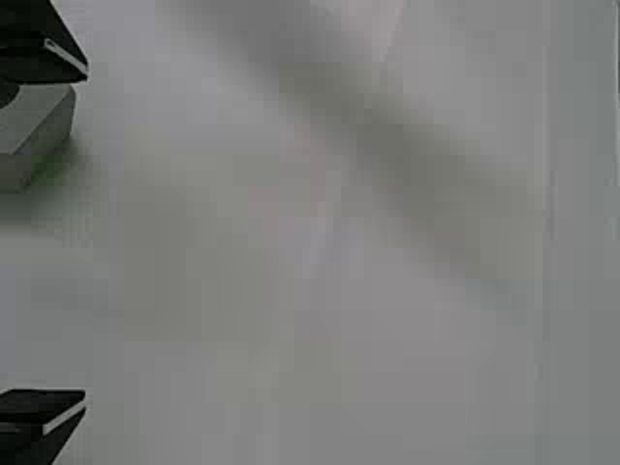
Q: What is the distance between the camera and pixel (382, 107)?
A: approx. 450 millimetres
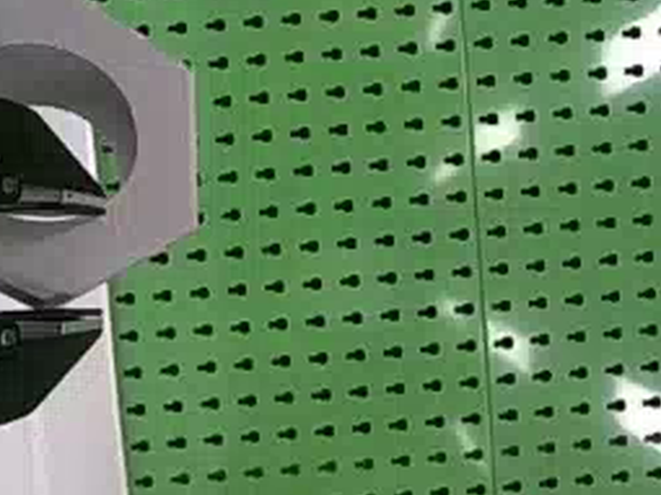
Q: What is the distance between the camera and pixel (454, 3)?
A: approx. 752 millimetres
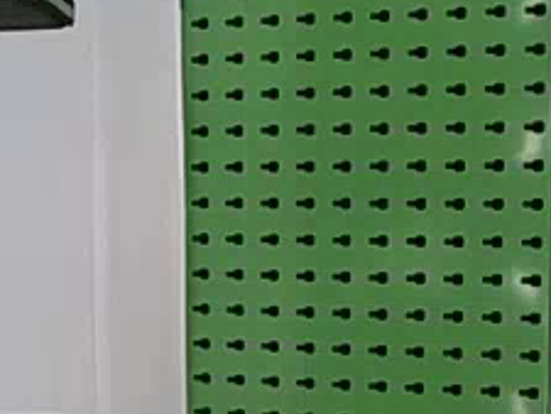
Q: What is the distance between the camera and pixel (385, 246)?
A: approx. 710 millimetres
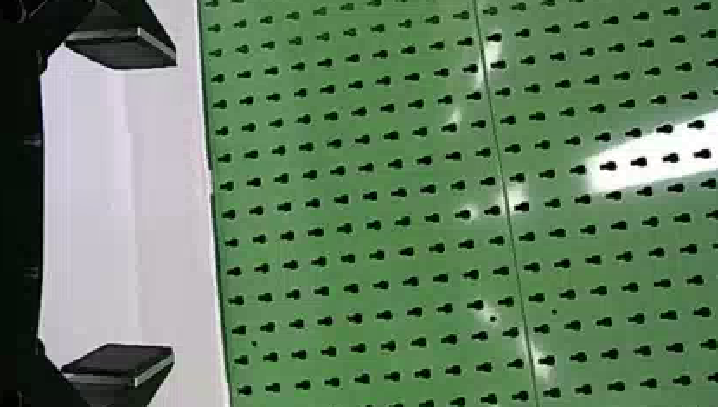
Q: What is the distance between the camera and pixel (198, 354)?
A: approx. 553 millimetres
